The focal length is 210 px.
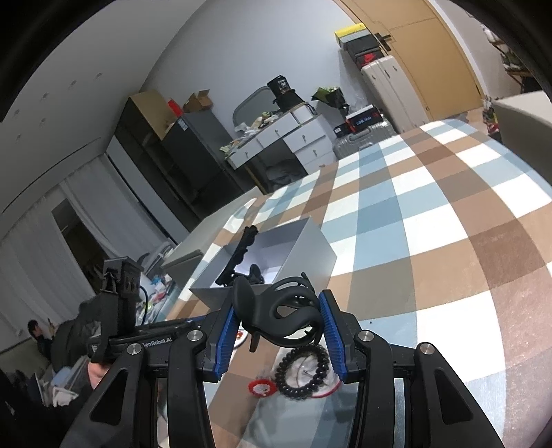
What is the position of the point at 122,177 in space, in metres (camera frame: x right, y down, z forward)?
(-2.502, -0.983, 2.566)

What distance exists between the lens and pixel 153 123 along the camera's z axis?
76.45 inches

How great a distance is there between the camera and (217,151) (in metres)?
1.999

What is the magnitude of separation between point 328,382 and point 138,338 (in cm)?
17.4

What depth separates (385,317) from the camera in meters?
0.149

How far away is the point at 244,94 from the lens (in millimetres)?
1880

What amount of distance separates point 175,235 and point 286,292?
3348mm

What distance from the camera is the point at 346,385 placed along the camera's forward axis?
0.400 ft

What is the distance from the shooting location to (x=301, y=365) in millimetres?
157

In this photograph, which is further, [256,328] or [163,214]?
[163,214]

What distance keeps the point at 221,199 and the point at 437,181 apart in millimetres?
2256

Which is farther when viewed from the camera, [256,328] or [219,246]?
[219,246]

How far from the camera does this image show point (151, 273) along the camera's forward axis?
1.527m

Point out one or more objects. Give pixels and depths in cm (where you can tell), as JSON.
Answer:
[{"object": "coil tie", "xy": [304, 370]}, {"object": "box", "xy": [304, 248], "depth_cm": 20.5}]

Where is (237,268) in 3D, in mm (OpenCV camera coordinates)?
(-77, 51, 361)

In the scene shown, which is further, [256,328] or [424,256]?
[424,256]

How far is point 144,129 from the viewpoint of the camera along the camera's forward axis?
200.3 cm

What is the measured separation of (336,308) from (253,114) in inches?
90.92
